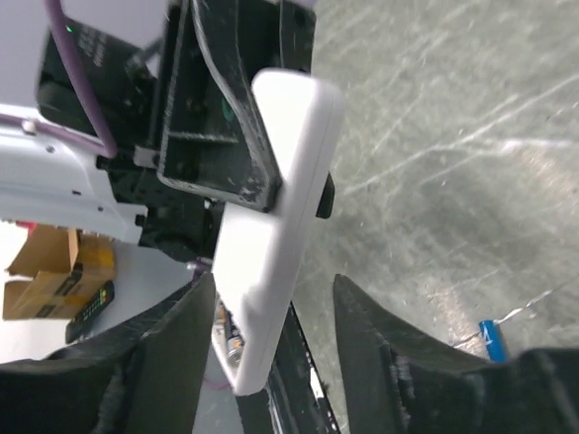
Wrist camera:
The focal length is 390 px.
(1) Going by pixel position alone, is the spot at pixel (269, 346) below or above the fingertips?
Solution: Below
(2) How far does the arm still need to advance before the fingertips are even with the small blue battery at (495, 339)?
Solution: About 1.6 in
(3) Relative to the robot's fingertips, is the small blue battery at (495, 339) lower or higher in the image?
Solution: Lower
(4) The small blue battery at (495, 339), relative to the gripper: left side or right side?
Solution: Right
